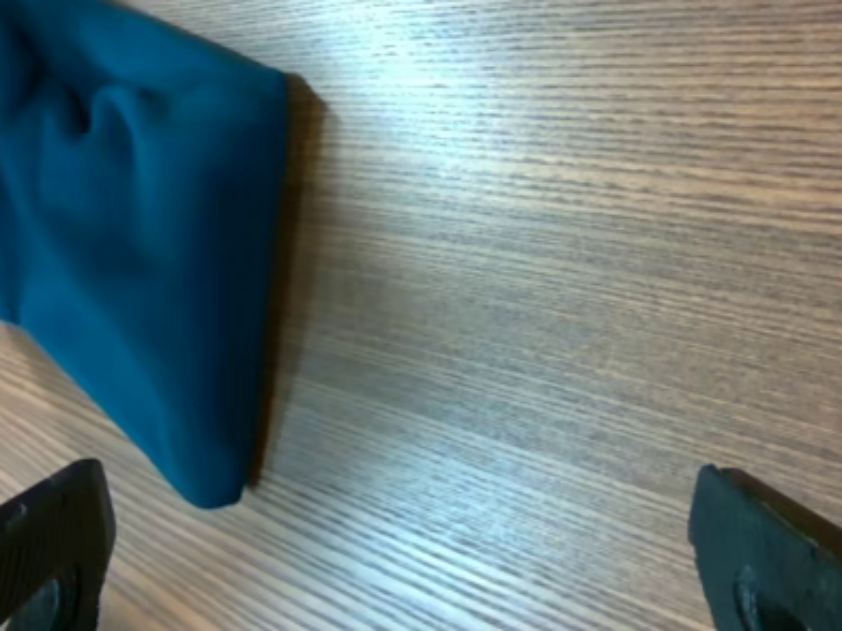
> What's the approach-axis offset to the blue cloth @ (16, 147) from the fingertips?
242 millimetres
> Give the horizontal offset in the image from the fingertips to the blue cloth.
190 millimetres left
